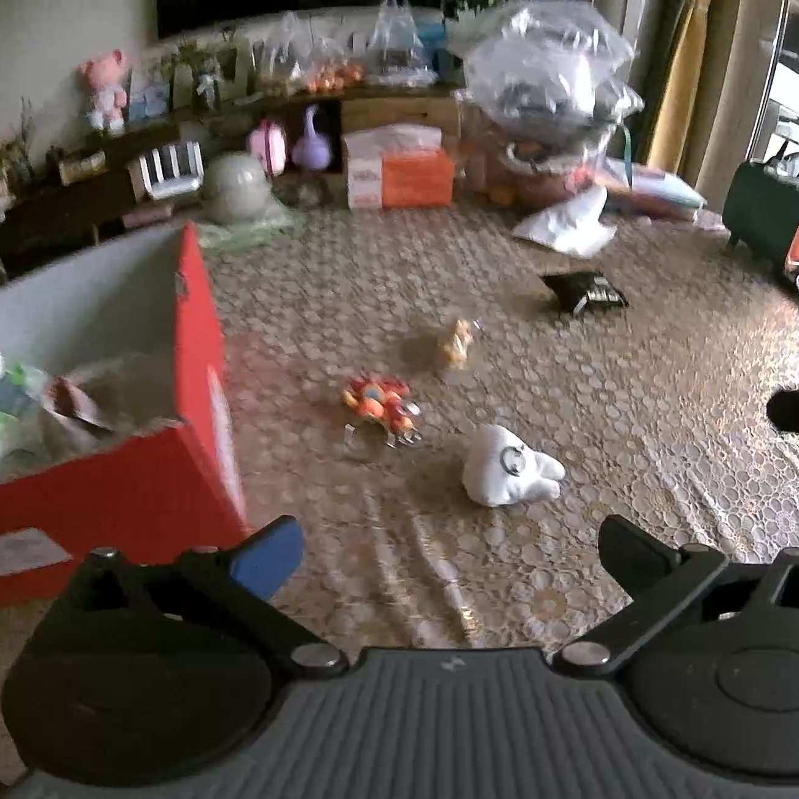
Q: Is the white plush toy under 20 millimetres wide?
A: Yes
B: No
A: B: No
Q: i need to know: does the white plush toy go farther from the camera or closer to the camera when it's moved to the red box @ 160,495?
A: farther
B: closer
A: B: closer
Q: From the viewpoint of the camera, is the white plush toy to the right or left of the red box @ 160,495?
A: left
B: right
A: B: right
